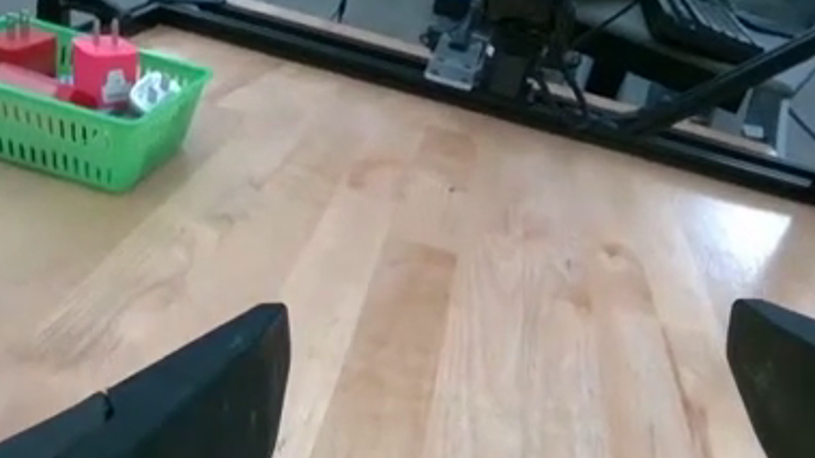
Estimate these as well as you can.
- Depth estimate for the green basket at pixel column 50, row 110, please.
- Somewhere near 40.5cm.
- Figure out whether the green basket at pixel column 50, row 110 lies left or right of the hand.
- Should be left.
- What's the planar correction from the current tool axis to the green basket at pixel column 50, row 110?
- It's 24.1cm left and 3.2cm down in the gripper's frame.
